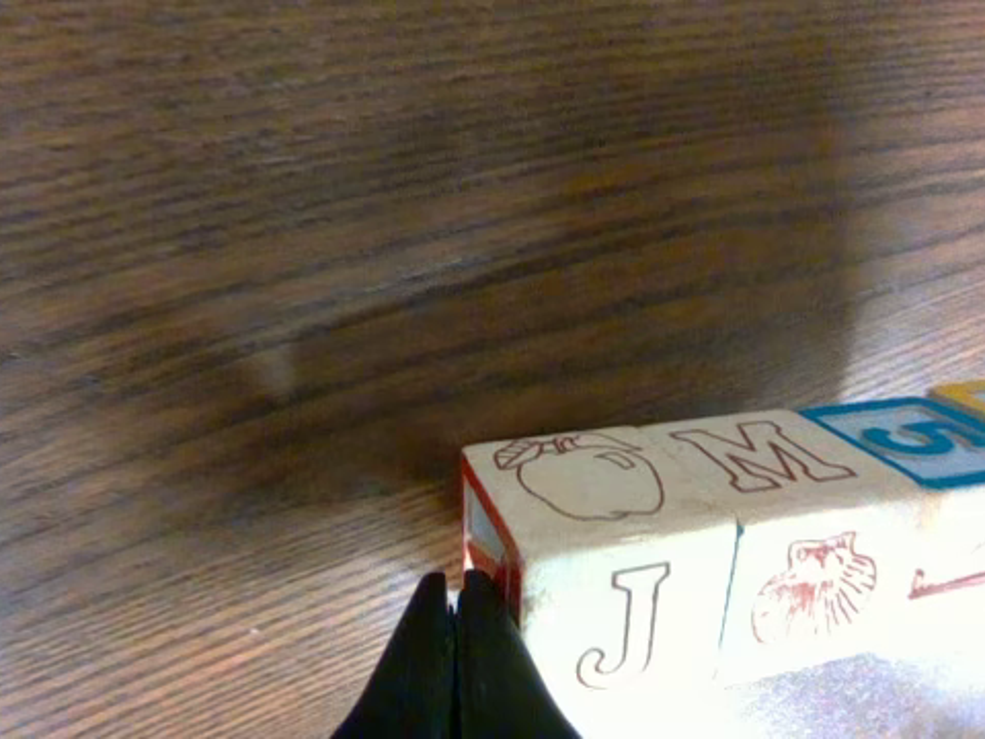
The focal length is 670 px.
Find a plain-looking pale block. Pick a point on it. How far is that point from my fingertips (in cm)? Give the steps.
Where the fingertips would meet: pixel (457, 606), depth: about 9.5 cm
Plain-looking pale block: pixel (819, 501), depth: about 9.3 cm
Forward = object depth - fingertip depth = 9.3 - 9.5 = -0.2 cm
Right of the fingertips: about 5.1 cm
Down from the fingertips: about -1.5 cm
Distance = sqrt(forward^2 + right^2 + down^2) = sqrt((-0.2)^2 + 5.1^2 + (-1.5)^2) = 5.3 cm
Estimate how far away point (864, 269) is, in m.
0.141
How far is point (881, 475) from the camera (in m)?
0.100
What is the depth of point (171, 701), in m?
0.098
